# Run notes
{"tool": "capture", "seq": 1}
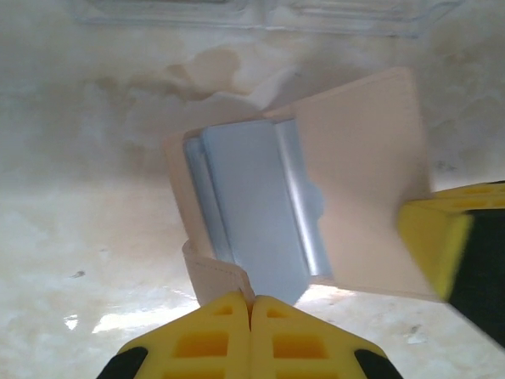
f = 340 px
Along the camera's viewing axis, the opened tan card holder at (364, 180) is 0.157 m out.
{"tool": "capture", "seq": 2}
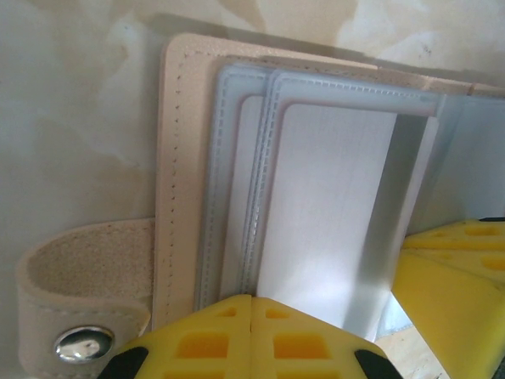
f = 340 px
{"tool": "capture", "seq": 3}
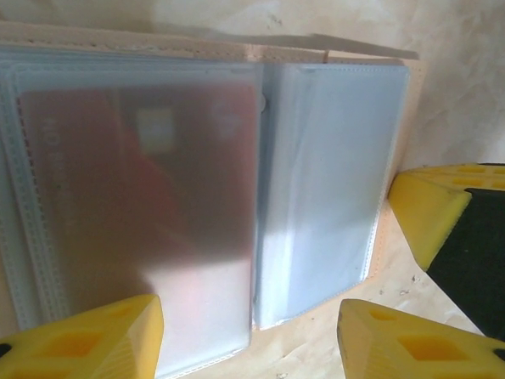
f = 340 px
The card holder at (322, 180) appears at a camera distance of 0.118 m.
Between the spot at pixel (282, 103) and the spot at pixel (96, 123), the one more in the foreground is the spot at pixel (96, 123).
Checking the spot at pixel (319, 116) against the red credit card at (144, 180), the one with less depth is the red credit card at (144, 180).
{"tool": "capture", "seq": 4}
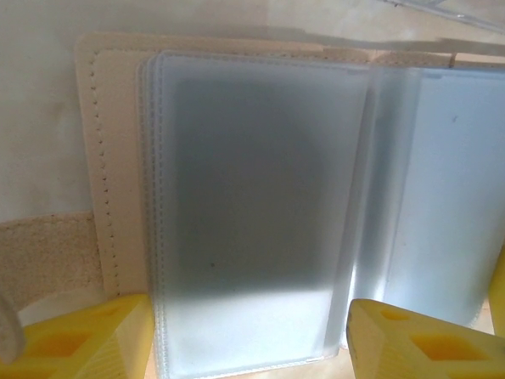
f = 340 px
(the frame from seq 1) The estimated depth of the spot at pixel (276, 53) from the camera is 0.187 m.
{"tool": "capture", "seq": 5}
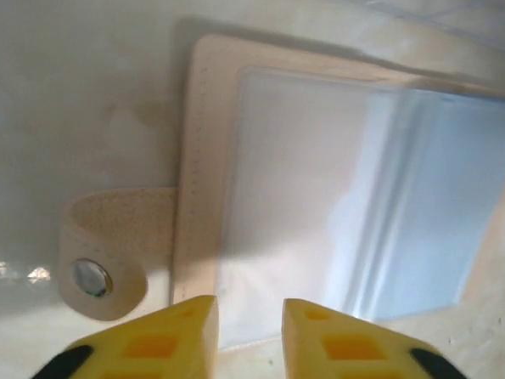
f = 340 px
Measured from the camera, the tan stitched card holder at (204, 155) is 0.093 m away.
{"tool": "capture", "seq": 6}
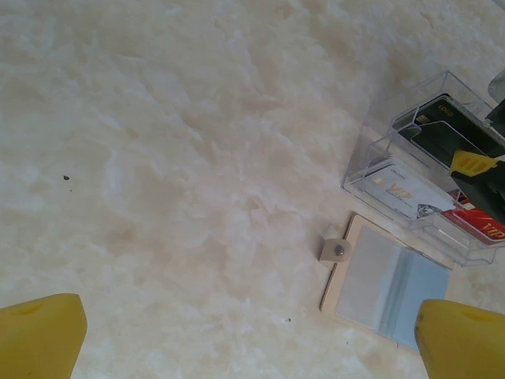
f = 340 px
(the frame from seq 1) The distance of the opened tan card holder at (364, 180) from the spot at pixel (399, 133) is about 0.026 m.
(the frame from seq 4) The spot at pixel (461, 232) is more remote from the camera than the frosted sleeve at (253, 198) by 0.026 m.
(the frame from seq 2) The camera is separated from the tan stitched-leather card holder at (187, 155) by 0.077 m.
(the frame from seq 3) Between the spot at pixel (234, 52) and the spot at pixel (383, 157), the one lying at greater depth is the spot at pixel (383, 157).
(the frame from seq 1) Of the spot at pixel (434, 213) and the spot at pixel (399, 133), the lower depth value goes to the spot at pixel (434, 213).
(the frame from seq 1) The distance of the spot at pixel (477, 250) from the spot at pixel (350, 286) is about 0.073 m.
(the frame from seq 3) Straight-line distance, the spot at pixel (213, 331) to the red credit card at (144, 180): 0.058 m.
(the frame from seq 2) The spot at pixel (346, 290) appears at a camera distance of 0.109 m.
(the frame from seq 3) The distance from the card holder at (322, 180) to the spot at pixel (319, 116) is 0.023 m.
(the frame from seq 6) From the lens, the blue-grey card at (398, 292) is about 0.347 m away.
